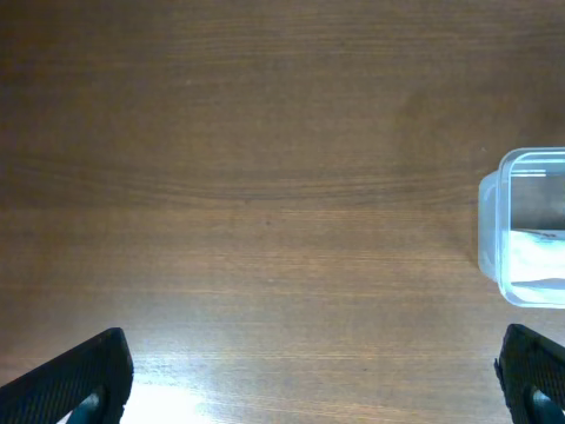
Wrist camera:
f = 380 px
Q1. How far does the hand need to go straight ahead to be even with the container at [525, 190]? (Unit: centimeters) Return JSON.
A1. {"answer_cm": 31.1}

Q2. In this picture, the container at [525, 190] is left of the gripper or right? Return JSON.
A2. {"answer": "right"}

